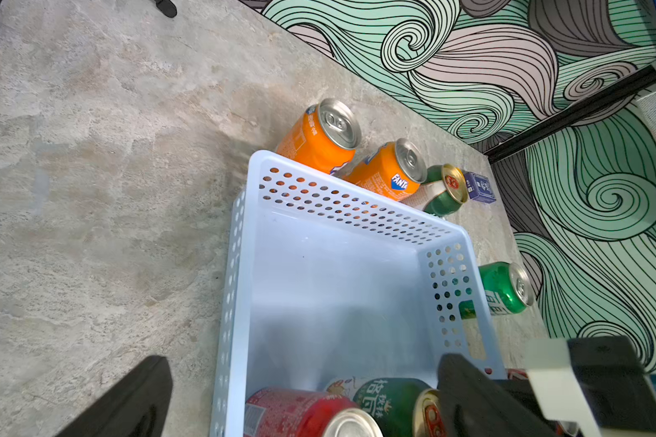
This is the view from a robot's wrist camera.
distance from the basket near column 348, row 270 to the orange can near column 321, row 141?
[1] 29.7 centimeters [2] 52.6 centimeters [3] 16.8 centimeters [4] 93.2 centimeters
[3]
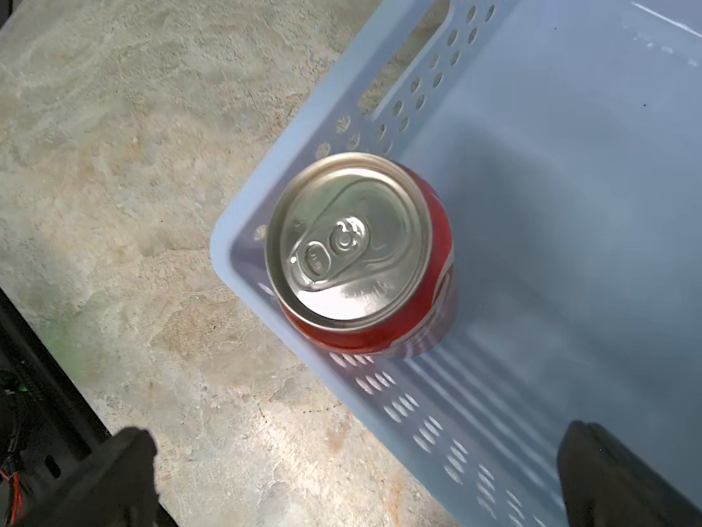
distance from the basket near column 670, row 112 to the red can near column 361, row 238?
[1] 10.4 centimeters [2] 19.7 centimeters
[2]
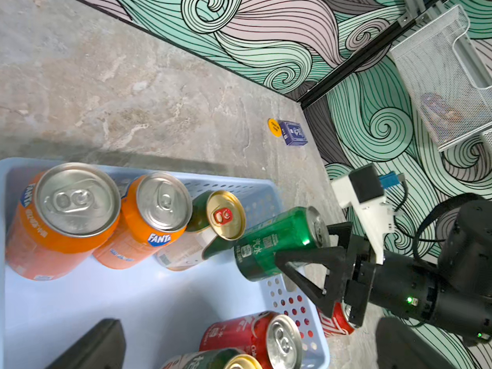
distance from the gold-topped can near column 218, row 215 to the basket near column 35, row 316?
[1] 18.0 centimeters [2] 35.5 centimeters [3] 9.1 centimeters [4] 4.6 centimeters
[1]
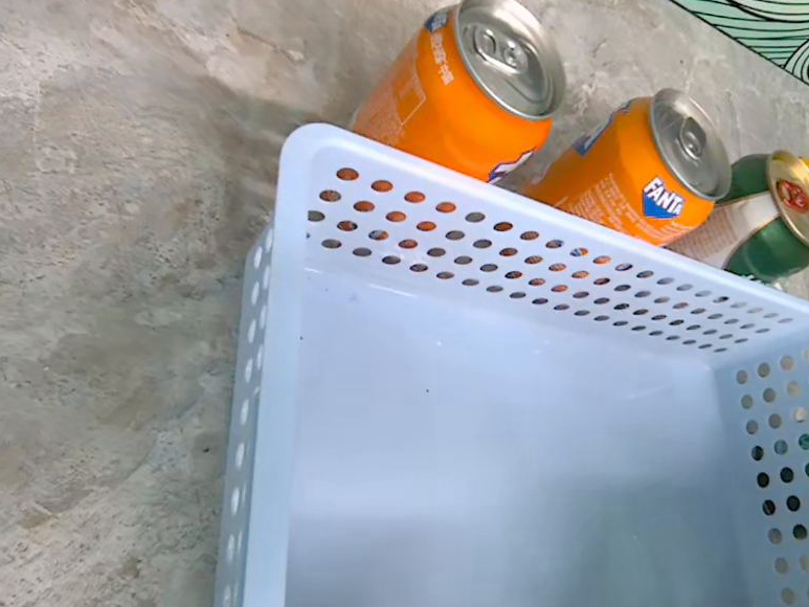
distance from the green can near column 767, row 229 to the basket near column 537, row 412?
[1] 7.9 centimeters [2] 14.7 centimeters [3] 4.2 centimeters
[2]
